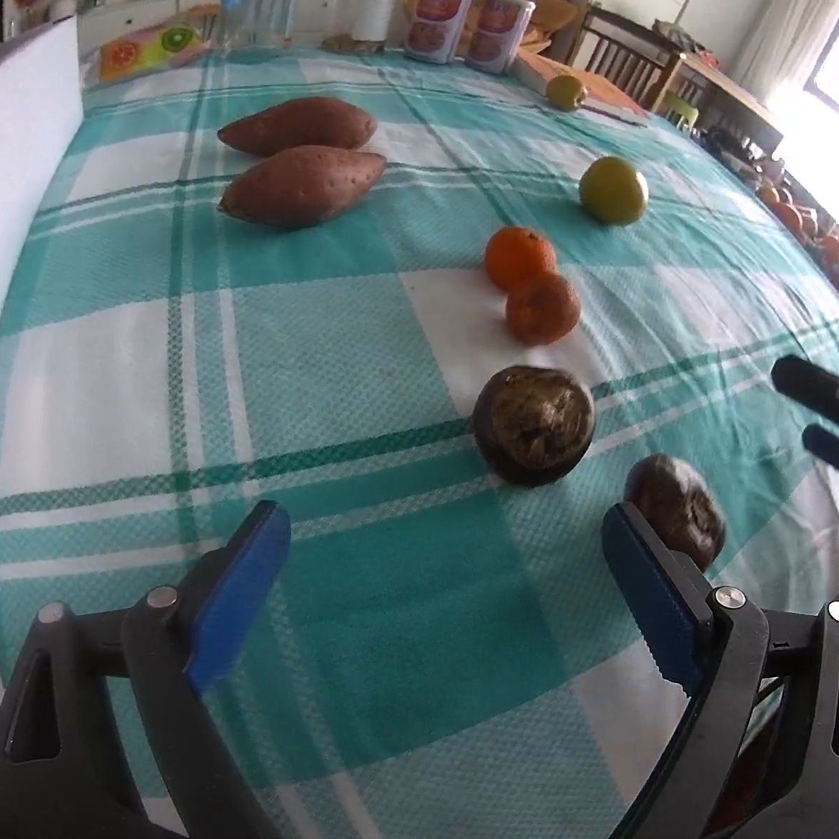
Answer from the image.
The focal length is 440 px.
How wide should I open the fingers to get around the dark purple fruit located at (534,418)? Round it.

~4 centimeters.

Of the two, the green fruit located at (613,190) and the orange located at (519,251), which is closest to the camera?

The orange.

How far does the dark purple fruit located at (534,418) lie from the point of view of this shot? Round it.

~13 centimeters.

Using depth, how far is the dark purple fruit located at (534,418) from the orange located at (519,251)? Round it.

~9 centimeters.

